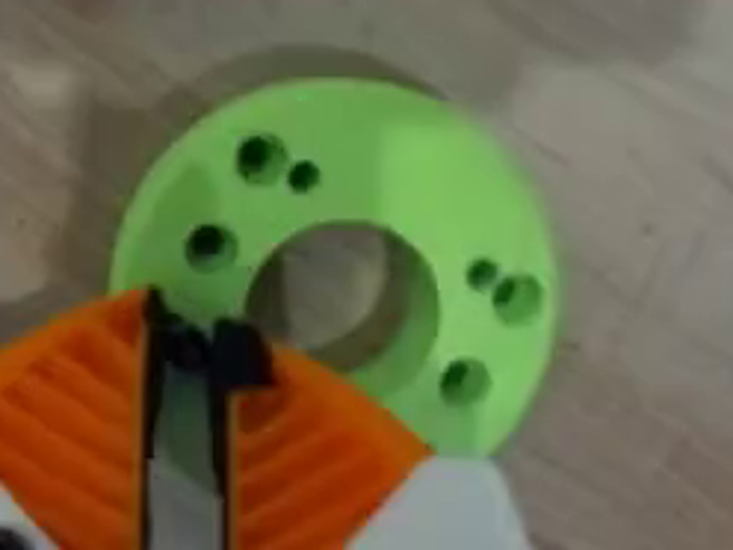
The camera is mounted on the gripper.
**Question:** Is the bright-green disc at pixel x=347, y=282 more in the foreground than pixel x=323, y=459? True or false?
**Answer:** false

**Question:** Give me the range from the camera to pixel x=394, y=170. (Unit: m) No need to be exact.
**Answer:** about 0.21 m

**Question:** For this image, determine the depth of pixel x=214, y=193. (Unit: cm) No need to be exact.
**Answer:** about 19 cm

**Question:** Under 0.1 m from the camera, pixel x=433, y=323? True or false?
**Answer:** false

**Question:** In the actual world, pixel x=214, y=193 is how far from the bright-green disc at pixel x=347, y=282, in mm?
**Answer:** about 42 mm

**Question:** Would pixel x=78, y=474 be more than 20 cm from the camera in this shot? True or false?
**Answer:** false

